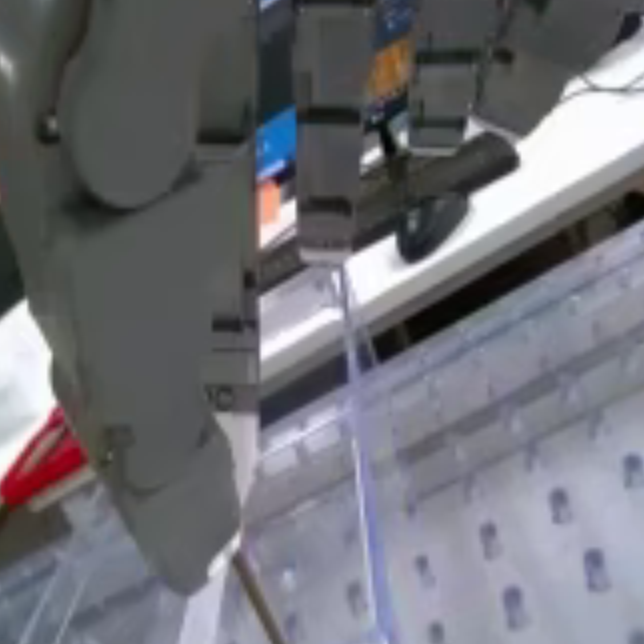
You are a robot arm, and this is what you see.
how far away is the spot at <278, 102> from the camera in this shot
Answer:
~94 centimetres
how far away is the spot at <630, 634> from the camera in this shot
Answer:
~14 centimetres
how far away is the spot at <290, 98> from the camera in this shot
Answer:
~93 centimetres
